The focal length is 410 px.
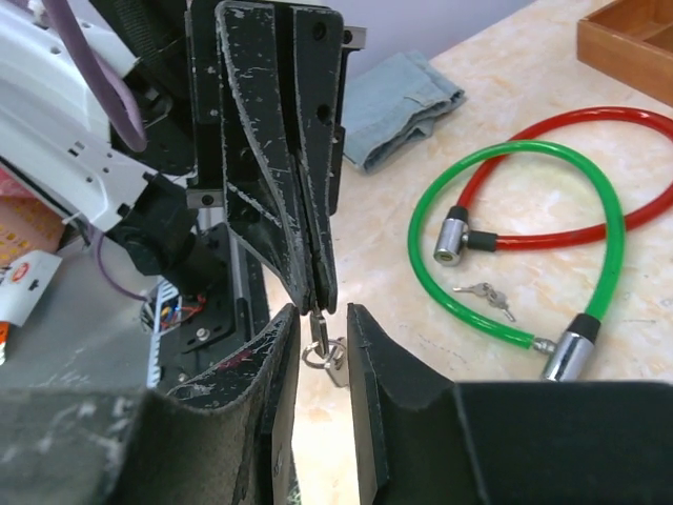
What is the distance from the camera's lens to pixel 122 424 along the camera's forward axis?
3.2 centimetres

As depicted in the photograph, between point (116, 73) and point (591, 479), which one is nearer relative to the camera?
point (591, 479)

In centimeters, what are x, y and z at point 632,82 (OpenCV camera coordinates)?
(31.4, -18.3, 43.1)

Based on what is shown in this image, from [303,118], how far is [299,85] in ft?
0.043

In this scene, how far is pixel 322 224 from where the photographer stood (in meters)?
0.160

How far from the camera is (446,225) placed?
0.393 meters

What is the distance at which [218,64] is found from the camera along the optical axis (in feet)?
0.557

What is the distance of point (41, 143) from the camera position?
0.353 m

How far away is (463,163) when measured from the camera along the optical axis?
0.445 metres

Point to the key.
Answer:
[324, 350]

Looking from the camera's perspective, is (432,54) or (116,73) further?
(432,54)

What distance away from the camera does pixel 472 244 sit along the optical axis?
1.253ft

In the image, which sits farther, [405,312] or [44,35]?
[405,312]

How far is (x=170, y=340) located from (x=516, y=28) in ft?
2.108

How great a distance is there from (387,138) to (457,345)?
0.274 m

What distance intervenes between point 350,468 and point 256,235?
21.7 centimetres

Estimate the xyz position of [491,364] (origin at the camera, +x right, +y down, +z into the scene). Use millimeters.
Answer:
(121, 85, 320)

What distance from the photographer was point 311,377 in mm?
382
